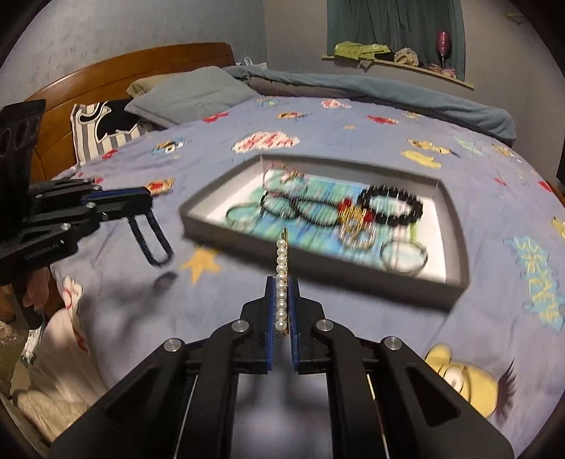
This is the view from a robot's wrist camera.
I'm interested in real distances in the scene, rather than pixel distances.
**Question:** How far apart, point to point, are the point at column 147, row 136 and the point at column 429, row 302?
**Answer:** 944 mm

**Question:** please estimate depth for the point at column 283, row 404
**Answer:** 116 mm

**Question:** Please report the distance between the lens and the point at column 441, row 176.
**Answer:** 312 mm

**Question:** How far is the point at column 158, row 303 from where the picture was taken?
**Answer:** 187 mm

